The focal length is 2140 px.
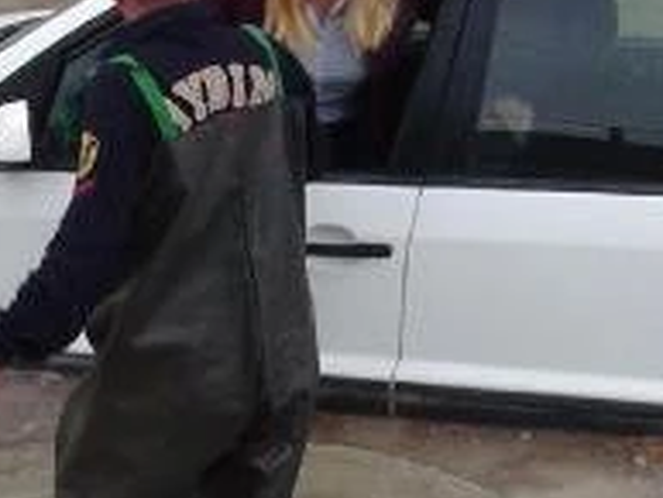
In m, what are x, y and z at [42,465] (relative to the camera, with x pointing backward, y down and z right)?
(-5.42, 0.54, -0.72)

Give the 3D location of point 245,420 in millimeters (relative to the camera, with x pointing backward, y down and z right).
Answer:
(-4688, 375, -187)

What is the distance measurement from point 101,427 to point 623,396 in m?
1.39

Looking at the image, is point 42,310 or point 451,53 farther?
point 451,53

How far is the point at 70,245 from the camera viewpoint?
173 inches

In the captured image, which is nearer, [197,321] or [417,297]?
[197,321]

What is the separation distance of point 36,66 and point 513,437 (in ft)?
5.05

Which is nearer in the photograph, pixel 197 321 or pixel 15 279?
pixel 197 321

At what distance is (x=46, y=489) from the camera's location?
529 cm

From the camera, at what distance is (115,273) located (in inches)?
175

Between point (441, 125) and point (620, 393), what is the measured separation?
0.81 meters

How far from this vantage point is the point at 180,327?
14.8 ft

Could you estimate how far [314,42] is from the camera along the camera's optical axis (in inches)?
202

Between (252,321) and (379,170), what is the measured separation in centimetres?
85

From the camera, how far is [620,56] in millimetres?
5178

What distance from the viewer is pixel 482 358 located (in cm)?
536

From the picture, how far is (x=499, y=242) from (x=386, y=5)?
0.64 meters

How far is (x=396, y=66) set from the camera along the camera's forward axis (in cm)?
523

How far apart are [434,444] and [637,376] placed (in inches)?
22.4

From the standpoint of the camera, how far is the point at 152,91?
4.32 meters

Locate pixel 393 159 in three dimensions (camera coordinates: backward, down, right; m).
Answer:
(-5.27, -0.22, 0.15)
